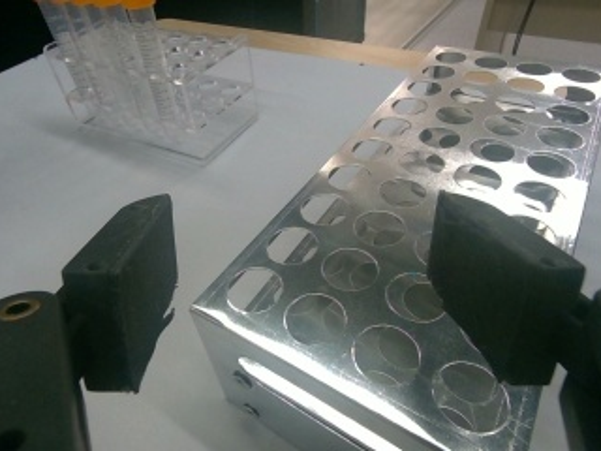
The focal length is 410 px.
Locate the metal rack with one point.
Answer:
[423, 233]

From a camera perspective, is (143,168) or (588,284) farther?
(143,168)

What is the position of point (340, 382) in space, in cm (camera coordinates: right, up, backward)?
(1.1, -4.4, -11.5)

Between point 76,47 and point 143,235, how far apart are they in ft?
1.006

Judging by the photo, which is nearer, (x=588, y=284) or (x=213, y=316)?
(x=213, y=316)

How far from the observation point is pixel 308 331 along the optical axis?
0.127 metres

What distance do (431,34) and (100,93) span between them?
2.334m

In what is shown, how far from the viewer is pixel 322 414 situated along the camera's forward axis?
132 mm

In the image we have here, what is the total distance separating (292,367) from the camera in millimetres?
121

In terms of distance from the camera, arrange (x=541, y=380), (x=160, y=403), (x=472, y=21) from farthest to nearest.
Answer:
(x=472, y=21), (x=160, y=403), (x=541, y=380)

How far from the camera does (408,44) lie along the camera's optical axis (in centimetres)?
220.8

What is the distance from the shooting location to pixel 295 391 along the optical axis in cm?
13.2

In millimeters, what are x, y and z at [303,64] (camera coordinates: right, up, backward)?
(2, 174, -442)

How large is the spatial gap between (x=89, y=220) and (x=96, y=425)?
0.148 metres

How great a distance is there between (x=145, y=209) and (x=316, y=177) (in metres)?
0.102

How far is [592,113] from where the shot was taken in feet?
0.678

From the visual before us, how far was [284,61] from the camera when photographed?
45.0 centimetres

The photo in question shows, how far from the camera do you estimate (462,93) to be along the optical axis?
8.99 inches
